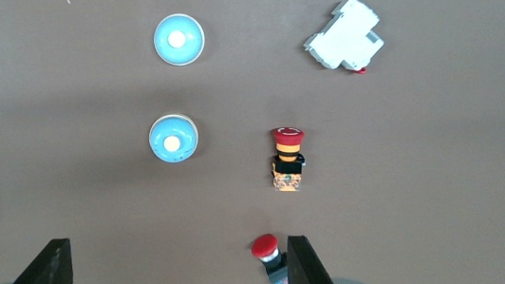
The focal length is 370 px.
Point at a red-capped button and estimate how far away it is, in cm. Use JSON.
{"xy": [265, 245], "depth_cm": 49.2}
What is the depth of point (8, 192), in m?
0.51
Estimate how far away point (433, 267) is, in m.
0.51
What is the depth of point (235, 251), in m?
0.52
